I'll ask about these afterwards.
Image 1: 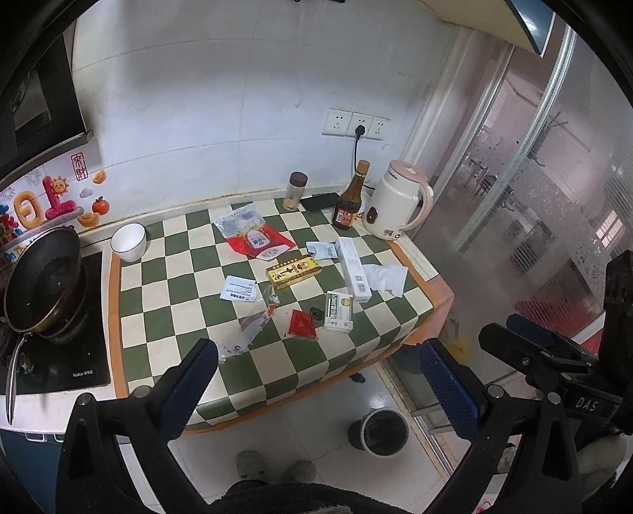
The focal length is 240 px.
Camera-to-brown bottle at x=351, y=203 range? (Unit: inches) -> 27.9
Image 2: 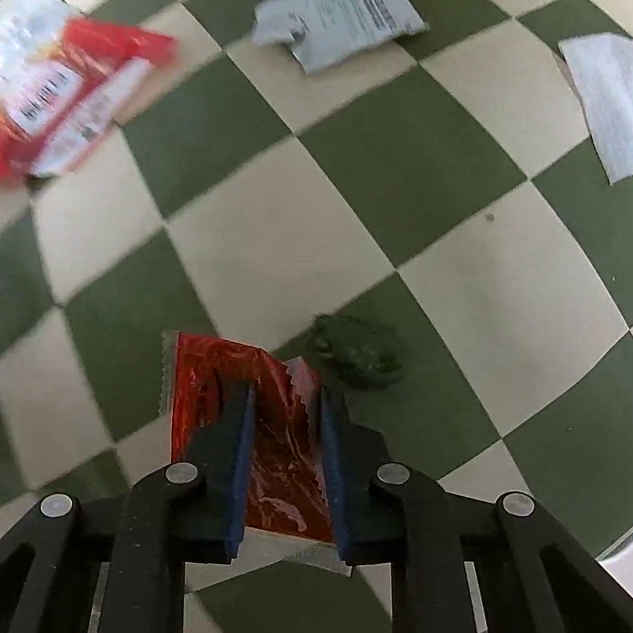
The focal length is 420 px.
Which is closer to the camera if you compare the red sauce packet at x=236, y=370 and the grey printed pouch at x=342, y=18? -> red sauce packet
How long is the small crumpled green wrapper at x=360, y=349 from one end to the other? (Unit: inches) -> 1.6
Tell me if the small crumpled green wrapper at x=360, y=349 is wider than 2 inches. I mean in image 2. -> nope
